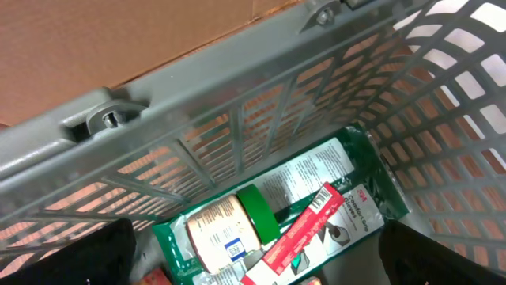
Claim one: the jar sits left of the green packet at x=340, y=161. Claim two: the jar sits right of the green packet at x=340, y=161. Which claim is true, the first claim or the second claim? the first claim
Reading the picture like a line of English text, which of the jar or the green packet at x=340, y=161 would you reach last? the green packet
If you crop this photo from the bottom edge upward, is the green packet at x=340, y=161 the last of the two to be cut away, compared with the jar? yes
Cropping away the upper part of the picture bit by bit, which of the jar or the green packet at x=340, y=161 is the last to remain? the jar
